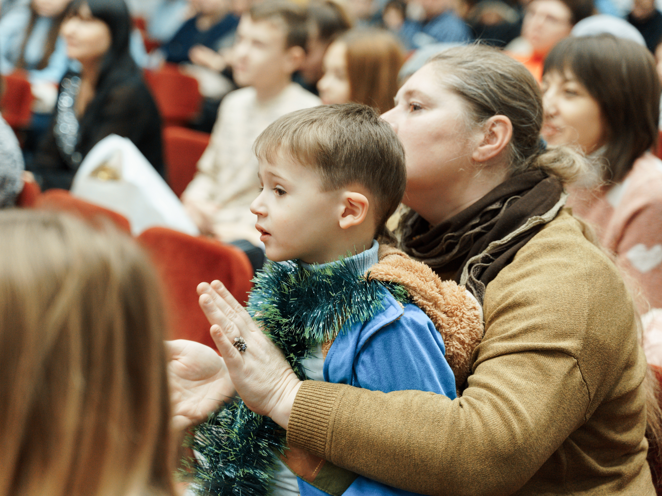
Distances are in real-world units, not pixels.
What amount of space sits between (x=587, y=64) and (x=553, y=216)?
86cm

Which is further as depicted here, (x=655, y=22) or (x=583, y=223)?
(x=655, y=22)

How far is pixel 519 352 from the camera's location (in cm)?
98

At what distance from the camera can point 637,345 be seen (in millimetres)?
1115

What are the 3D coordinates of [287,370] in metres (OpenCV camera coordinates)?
(-0.07, 0.19, 1.00)

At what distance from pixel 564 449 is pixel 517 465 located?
19 cm

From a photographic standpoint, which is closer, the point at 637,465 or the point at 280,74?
the point at 637,465

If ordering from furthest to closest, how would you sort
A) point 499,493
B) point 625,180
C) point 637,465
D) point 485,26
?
point 485,26 > point 625,180 > point 637,465 > point 499,493

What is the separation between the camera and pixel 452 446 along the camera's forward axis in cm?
90

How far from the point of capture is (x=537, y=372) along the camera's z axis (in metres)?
0.96

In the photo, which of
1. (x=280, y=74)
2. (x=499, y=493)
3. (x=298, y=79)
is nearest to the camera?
(x=499, y=493)

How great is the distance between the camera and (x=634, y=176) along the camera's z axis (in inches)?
74.6

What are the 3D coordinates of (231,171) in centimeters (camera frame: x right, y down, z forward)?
(-47, -36, 300)

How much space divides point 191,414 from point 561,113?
1.39 metres

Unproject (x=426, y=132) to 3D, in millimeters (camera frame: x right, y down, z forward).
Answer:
(193, -233, 1283)

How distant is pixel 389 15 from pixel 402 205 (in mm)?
5111

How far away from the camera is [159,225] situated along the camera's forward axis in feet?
7.46

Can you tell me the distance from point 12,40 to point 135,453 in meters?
5.09

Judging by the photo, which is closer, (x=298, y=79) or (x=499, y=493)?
(x=499, y=493)

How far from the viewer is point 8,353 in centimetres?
54

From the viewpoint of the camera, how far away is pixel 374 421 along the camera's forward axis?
91cm

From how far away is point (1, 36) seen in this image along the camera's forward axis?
479cm

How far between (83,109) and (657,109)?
2.58 metres
